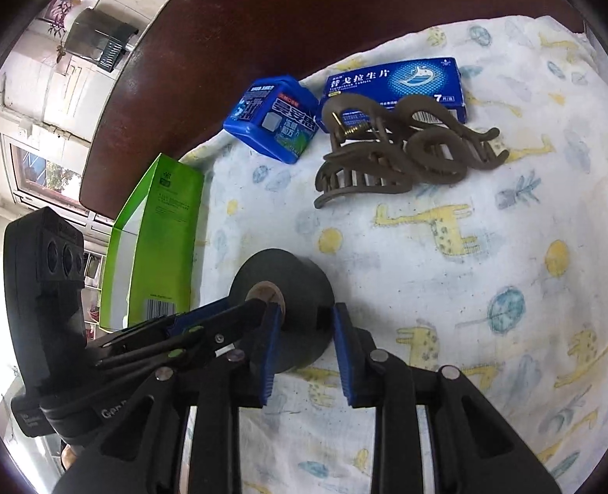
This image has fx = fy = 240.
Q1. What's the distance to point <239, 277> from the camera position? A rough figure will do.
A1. Around 155 mm.

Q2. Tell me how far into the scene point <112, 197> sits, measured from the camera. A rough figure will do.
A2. About 338 mm from the camera.

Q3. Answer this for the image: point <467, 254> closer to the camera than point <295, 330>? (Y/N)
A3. Y.

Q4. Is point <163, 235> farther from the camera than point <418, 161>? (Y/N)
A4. Y.

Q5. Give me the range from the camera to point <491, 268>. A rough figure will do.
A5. Depth: 86 mm.

